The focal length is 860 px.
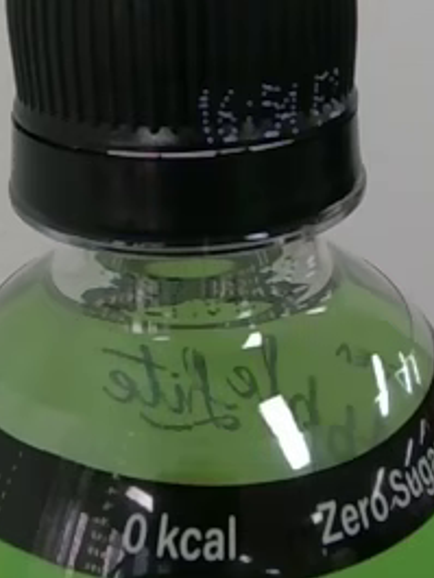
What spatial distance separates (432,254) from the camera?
1.135 ft

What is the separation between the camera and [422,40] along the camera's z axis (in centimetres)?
30.0

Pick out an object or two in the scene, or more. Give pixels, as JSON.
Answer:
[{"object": "bottle", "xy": [188, 574]}]

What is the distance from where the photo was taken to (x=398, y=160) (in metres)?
0.31

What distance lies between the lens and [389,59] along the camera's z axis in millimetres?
293

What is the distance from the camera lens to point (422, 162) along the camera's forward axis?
32.2 cm
